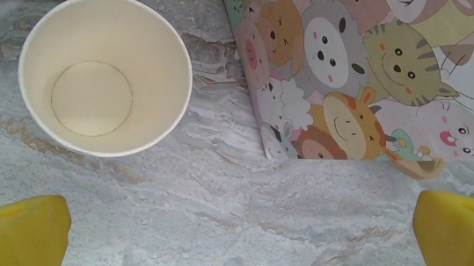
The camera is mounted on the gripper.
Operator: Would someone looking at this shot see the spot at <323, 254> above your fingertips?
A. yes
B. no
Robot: B.
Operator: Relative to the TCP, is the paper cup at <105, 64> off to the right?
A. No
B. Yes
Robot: A.
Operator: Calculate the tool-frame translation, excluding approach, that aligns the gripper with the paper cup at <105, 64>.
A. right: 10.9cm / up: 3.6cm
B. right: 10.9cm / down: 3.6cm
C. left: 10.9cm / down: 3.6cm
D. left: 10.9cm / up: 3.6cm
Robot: C.
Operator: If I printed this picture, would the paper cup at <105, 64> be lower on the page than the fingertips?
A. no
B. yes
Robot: A.
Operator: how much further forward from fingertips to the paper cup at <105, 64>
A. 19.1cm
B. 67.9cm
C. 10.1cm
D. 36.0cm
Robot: A.
